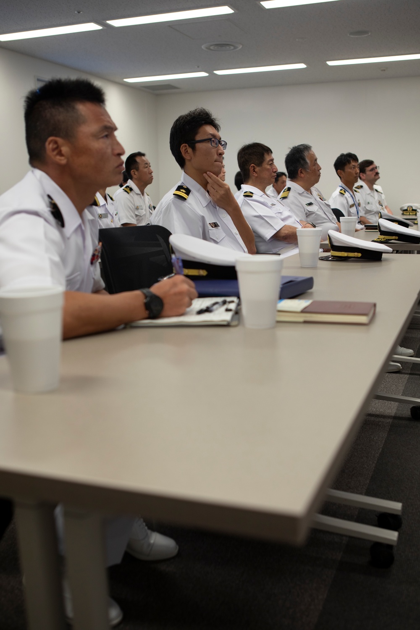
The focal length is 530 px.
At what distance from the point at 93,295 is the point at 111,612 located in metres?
0.68

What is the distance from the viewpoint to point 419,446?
2004 millimetres

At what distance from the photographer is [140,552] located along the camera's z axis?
1333 mm

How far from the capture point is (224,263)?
49.8 inches

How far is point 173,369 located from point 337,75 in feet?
30.0

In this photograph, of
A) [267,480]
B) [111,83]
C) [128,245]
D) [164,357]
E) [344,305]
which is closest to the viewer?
[267,480]

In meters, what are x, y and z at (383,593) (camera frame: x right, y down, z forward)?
(0.40, 0.64, 1.23)

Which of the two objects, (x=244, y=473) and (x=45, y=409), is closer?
(x=244, y=473)

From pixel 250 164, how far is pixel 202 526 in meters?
3.50

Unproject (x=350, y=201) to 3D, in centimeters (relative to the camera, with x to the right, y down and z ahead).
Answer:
(153, -123, 579)

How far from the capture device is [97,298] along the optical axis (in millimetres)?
1080

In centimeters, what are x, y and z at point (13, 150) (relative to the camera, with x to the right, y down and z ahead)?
(-264, -220, 714)

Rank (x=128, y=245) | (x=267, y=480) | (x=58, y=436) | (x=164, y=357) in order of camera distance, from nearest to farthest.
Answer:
(x=267, y=480) → (x=58, y=436) → (x=164, y=357) → (x=128, y=245)

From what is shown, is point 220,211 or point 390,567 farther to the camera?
point 220,211

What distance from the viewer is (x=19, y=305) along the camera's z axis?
72 centimetres

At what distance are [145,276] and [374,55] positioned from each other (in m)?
7.12

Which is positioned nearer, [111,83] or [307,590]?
[307,590]

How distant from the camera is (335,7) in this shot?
5480 mm

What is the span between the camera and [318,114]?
9.55 m

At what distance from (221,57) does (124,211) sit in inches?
127

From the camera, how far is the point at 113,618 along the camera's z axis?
1.13 metres

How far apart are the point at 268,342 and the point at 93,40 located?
6704 mm

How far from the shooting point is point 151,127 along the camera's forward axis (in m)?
10.4
